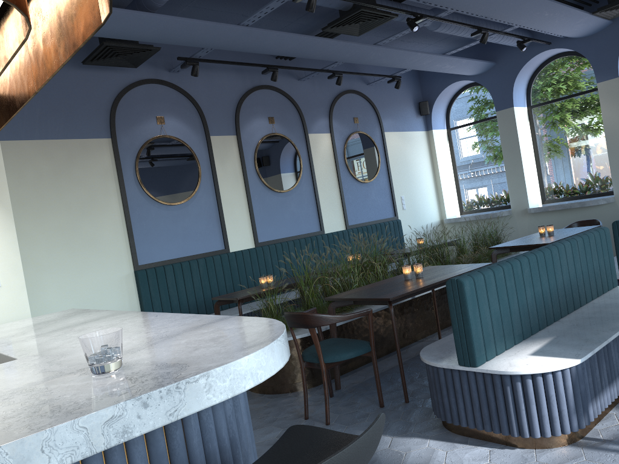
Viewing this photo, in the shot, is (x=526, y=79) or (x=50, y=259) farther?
(x=526, y=79)

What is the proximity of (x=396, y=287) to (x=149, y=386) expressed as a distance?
3.28 meters

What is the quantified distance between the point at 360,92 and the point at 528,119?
9.54 feet

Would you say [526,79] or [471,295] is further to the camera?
[526,79]

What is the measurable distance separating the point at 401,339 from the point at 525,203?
4772 mm

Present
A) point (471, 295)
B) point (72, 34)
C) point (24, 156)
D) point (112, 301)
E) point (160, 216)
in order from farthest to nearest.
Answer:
1. point (160, 216)
2. point (112, 301)
3. point (24, 156)
4. point (471, 295)
5. point (72, 34)

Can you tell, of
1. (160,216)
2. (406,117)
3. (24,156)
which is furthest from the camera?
(406,117)

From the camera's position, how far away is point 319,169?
817 centimetres

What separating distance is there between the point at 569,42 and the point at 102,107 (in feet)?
22.0

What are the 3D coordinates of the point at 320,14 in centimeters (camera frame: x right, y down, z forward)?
(13, -271, 669)

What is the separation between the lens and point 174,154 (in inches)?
258

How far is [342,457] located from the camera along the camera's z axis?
1051 mm

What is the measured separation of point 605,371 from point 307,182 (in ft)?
17.8

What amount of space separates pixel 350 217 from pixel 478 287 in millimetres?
5545

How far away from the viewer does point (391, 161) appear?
9328 millimetres

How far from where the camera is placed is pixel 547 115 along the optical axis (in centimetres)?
894

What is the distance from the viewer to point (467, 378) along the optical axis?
304 cm

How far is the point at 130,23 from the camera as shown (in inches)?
190

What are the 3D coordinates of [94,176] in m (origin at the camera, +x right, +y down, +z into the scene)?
(-2.37, -0.61, 5.91)

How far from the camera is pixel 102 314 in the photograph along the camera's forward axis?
2.74 metres

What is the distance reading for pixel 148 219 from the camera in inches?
247

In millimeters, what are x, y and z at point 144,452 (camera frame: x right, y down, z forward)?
(-416, 558, 1353)

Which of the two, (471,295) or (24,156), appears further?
(24,156)
